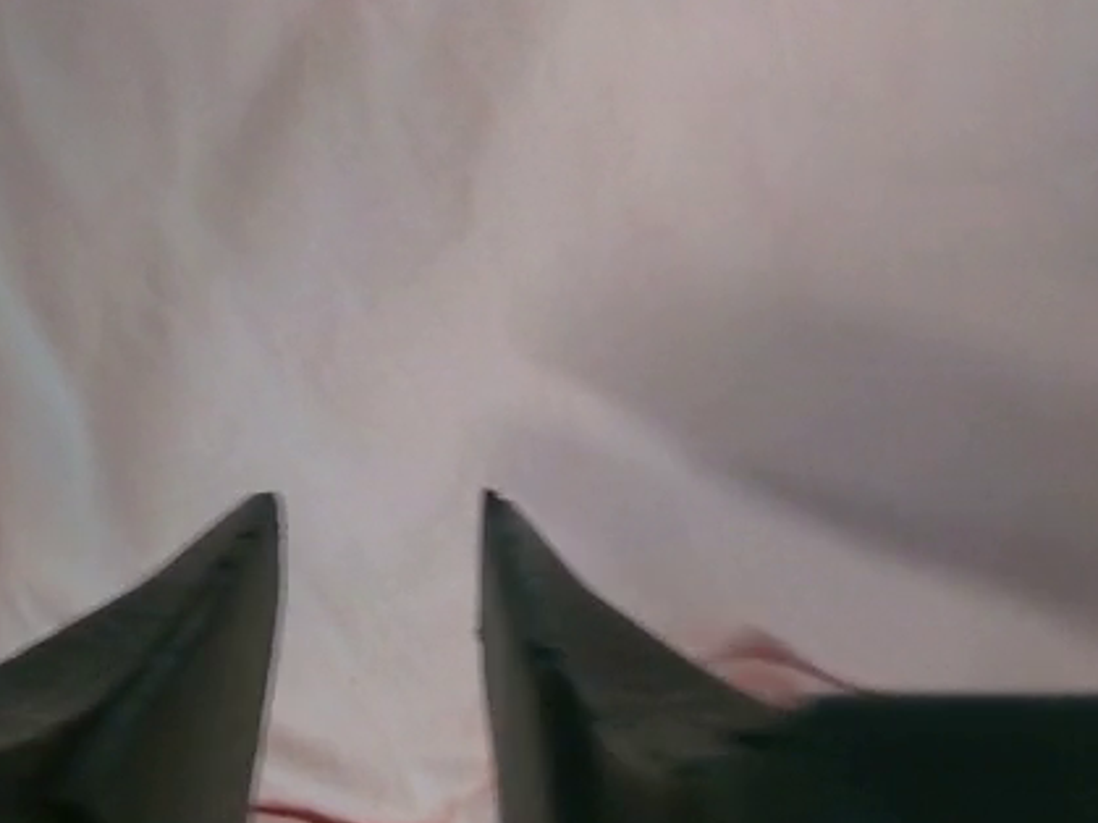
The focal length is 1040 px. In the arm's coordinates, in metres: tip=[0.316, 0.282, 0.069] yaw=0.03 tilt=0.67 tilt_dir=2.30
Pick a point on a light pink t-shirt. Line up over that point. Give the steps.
Light pink t-shirt: pixel (703, 161)
Spot straight below the gripper: (522, 389)
Offset right in the image ≈ 0.029 m
Offset up in the image ≈ 0.045 m
Image right, in the arm's axes = (cos(yaw), sin(yaw)) = (cos(0.03), sin(0.03)) = (1.000, 0.030)
Image up, in the arm's axes = (-sin(yaw), cos(yaw)) = (-0.030, 1.000)
Move = offset right × image right + offset up × image up = 0.029 × (1.000, 0.030) + 0.045 × (-0.030, 1.000) = (0.028, 0.046) m
New position = tip + move = (0.316, 0.282) + (0.028, 0.046) = (0.344, 0.328) m
Distance to move = √(0.028² + 0.046²) = 0.054 m
Already lined up (within 0.02 m)? 0.054 ≥ 0.02, so no
